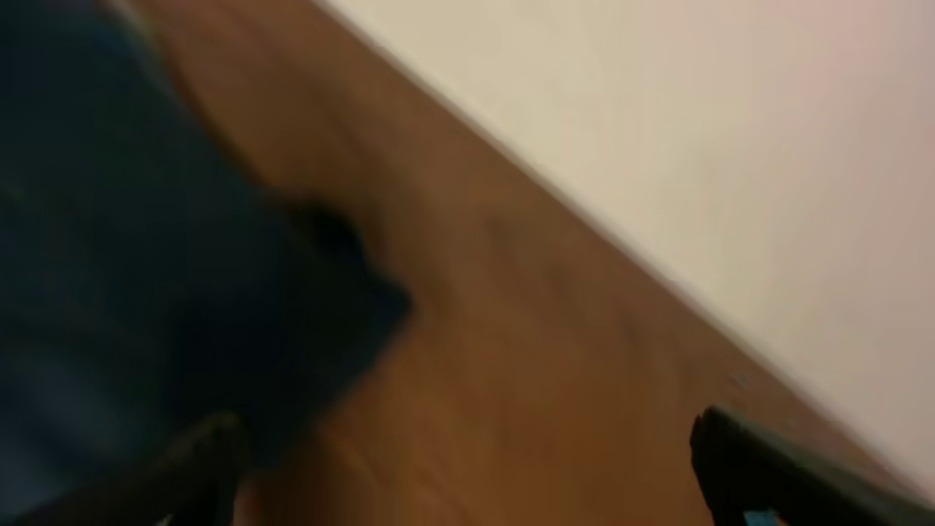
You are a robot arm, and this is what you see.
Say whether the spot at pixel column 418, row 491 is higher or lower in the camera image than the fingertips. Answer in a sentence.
In the camera image, the spot at pixel column 418, row 491 appears lower than the fingertips.
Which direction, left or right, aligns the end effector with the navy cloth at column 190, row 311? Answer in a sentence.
Relative to the gripper, the navy cloth at column 190, row 311 is on the left.
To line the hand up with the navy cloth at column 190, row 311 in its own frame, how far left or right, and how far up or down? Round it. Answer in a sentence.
In the end effector's frame, pointing the fingers straight at the navy cloth at column 190, row 311 calls for a shift of 18 cm to the left and 9 cm down.
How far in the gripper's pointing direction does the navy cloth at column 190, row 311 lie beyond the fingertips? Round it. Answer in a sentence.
The approach-axis offset between the TCP and the navy cloth at column 190, row 311 is 19 cm.
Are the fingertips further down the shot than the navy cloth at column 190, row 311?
Yes.
